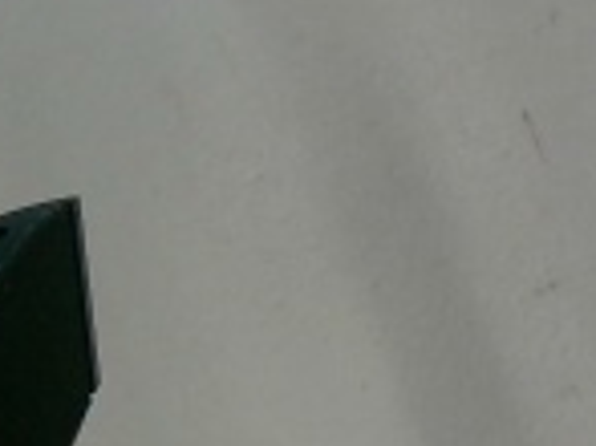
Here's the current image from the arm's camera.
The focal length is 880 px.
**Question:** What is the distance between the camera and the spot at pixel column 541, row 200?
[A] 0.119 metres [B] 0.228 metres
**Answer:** [B] 0.228 metres

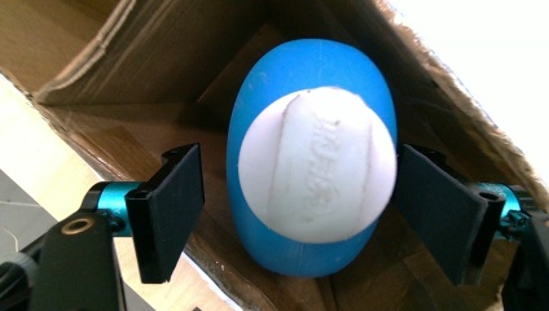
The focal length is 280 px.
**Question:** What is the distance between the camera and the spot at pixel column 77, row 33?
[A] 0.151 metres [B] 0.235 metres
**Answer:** [A] 0.151 metres

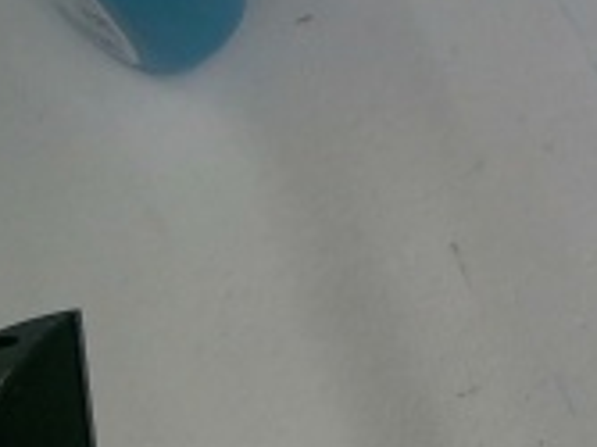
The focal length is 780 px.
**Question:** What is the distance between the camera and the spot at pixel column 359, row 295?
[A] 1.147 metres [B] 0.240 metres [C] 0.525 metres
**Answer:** [B] 0.240 metres

